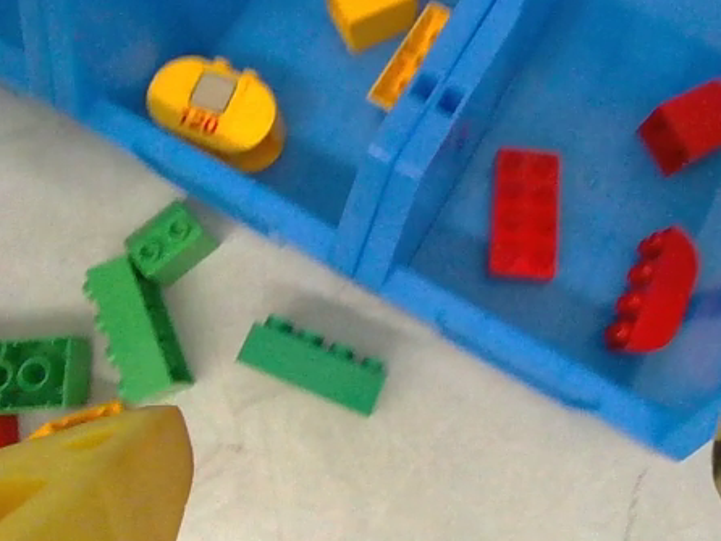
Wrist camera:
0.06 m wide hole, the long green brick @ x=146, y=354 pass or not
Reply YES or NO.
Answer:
YES
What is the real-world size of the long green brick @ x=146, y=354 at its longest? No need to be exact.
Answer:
0.07 m
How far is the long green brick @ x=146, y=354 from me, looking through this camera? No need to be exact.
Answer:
0.27 m
